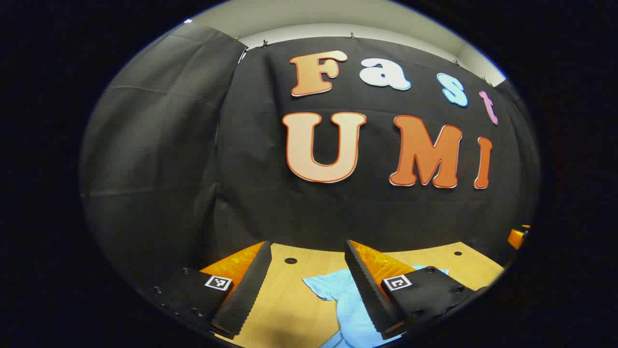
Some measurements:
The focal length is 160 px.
[request] What's the depth to the black cloth wall at x=309, y=203? No need to be exact. Tell me briefly.
[reply] Somewhere near 680 millimetres.
[request] Is point x=426, y=160 nearer than 300 millimetres to the camera or not?
[reply] No
[request] How far apart, point to point, are the black cloth wall at x=309, y=203 and point x=347, y=220? No need to be exact. Tell me briefly.
[reply] My estimate is 193 millimetres.
[request] So how far away from us is point x=436, y=174 in this picture? No need to be exact. Tell me briefly.
[reply] It's about 491 millimetres away.
[request] How far is point x=361, y=215 to point x=426, y=160? No need to be exact. Tell me briefly.
[reply] Just about 392 millimetres.
[request] Give me the depth of point x=361, y=215. No need to be exact. Tell me briefly.
[reply] I'd say 626 millimetres.
[request] Compare the depth of point x=347, y=220 and point x=265, y=288; which is closer to the camera? Tell me briefly.
[reply] I'd say point x=265, y=288.
